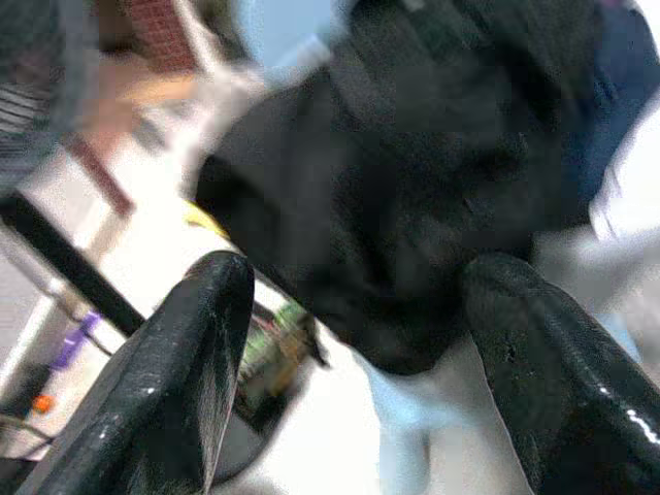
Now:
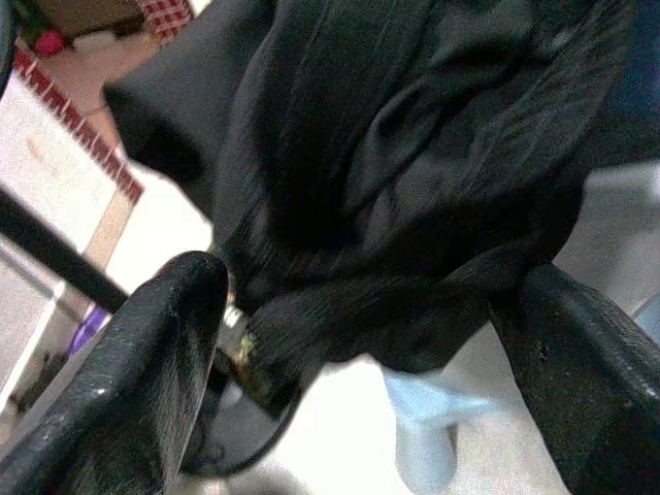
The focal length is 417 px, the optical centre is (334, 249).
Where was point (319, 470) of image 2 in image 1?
[302, 479]
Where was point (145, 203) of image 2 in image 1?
[134, 219]
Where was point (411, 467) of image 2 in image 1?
[390, 473]
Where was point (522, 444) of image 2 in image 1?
[487, 454]
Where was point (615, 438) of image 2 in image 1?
on the gripper
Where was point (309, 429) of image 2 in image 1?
[294, 440]
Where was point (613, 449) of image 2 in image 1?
on the gripper
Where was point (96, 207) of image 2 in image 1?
[87, 222]
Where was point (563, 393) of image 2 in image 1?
on the gripper
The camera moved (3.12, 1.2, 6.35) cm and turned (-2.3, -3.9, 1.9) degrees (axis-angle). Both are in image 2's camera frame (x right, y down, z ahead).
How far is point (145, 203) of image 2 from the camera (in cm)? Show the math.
In image 1: (134, 219)
Lens distortion: small
Without the rotation = (134, 219) rotated by (2.3, 3.9, -1.9) degrees = (166, 209)
Disparity in x = 166 − 145 = 21 px
Pixels from centre = 166 − 334 = -168 px
Depth = (focal length × move right − pixels from centre × move ahead) ÷ disparity = (417 × 3.12 − (-168) × 6.35) ÷ 21 = (1301.04 − (-1066.8)) ÷ 21 = 2367.84 ÷ 21 = 112.8 cm
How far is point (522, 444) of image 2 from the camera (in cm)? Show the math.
In image 1: (487, 454)
Lens distortion: small
Without the rotation = (487, 454) rotated by (2.3, 3.9, -1.9) degrees = (523, 433)
Disparity in y = 433 − 444 = -11 px
Pixels from centre = 433 − 249 = 184 px
Depth = (focal length × move down − pixels from centre × move ahead) ÷ disparity = (417 × 1.2 − 184 × 6.35) ÷ (-11) = (500.4 − 1168.4) ÷ (-11) = -668 ÷ (-11) = 60.7 cm
